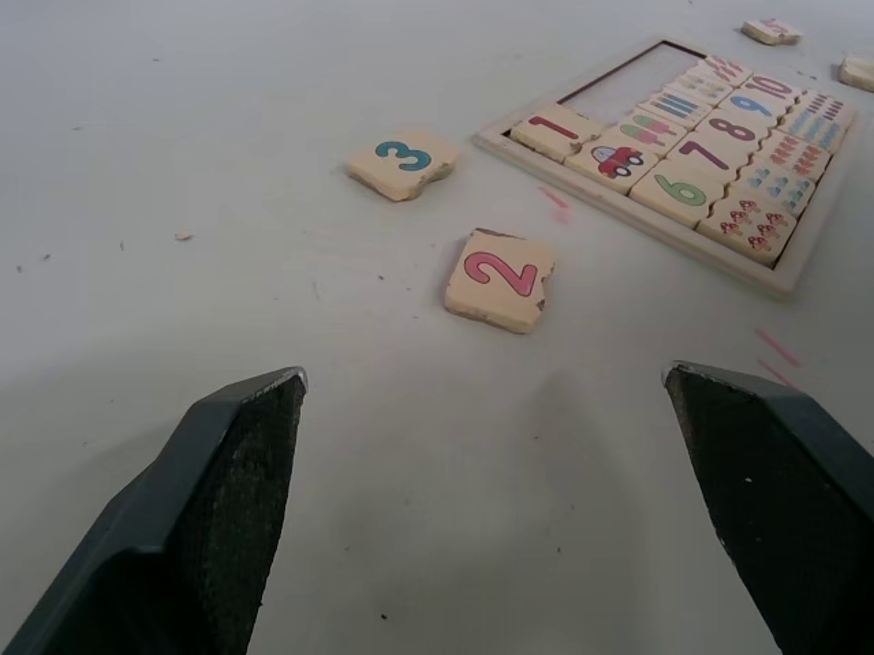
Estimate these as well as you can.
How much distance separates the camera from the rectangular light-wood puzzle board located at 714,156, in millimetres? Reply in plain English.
Looking through the camera, the rectangular light-wood puzzle board located at 714,156 is about 223 mm away.

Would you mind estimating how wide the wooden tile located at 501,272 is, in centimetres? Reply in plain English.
The wooden tile located at 501,272 is approximately 2.6 cm in width.

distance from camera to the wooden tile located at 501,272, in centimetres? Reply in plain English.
In camera coordinates, the wooden tile located at 501,272 has a depth of 15.7 cm.

